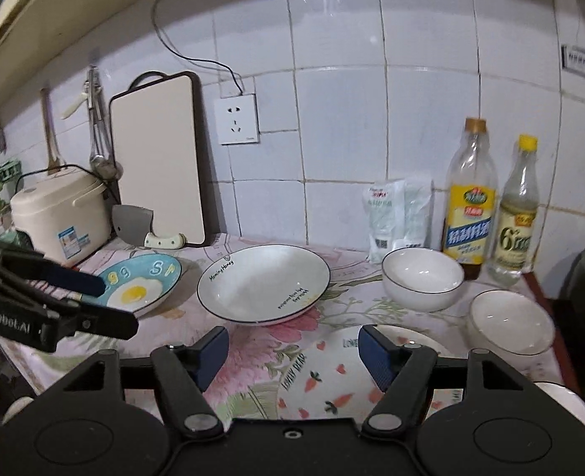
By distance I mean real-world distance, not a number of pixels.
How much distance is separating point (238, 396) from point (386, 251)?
1.071 feet

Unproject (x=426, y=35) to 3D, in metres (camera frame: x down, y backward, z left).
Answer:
(-0.317, -0.375, -0.204)

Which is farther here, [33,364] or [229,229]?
[229,229]

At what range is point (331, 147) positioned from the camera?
0.52m

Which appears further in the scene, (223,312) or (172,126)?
(172,126)

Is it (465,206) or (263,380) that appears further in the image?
(465,206)

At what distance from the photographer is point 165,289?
500 mm

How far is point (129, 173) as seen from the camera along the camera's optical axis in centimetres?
65.4

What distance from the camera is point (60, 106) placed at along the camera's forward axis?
695 mm

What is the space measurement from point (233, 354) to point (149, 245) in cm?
40.3

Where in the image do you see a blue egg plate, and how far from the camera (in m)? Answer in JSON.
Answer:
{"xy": [142, 284], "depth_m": 0.523}

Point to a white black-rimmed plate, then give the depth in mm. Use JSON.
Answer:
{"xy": [264, 284], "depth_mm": 490}

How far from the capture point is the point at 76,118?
0.69 meters

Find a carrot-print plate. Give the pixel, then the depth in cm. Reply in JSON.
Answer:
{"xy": [330, 382], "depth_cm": 31.1}

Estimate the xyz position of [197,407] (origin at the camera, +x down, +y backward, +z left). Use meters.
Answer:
(0.037, -0.060, 0.021)

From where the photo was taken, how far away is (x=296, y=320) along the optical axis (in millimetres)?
417

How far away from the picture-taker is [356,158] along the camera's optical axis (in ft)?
1.68

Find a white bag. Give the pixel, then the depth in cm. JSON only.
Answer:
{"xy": [397, 219], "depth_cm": 48.9}

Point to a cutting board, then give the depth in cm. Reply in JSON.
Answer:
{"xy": [159, 160], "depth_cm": 61.1}

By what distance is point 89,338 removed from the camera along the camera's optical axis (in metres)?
0.40

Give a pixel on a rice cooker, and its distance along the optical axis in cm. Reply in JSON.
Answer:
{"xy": [59, 219], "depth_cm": 55.9}

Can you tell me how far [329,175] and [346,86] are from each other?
0.16 metres

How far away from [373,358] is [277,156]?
1.608ft
